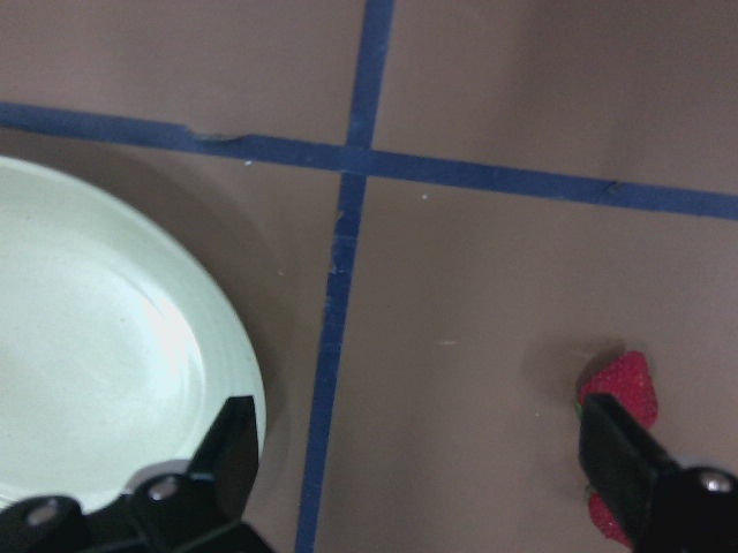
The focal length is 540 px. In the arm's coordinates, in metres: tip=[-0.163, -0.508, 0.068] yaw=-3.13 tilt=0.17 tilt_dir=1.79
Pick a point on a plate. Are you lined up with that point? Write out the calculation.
Plate: at (127, 350)
Going straight down, the gripper lands at: (402, 306)
Gap right in the picture ≈ -0.113 m
Gap up in the picture ≈ -0.014 m
Picture right, in the arm's axes = (cos(yaw), sin(yaw)) = (cos(-3.13), sin(-3.13)) = (-1.000, -0.012)
Picture up, in the arm's axes = (-sin(yaw), cos(yaw)) = (0.012, -1.000)
Move = gap right × picture right + gap up × picture up = -0.113 × (-1.000, -0.012) + (-0.014) × (0.012, -1.000) = (0.113, 0.015) m
Target = tip + move = (-0.163, -0.508) + (0.113, 0.015) = (-0.050, -0.493) m
Length of the move = √(0.113² + 0.015²) = 0.114 m
Lined up (within 0.02 m)? 0.114 ≥ 0.02, so no
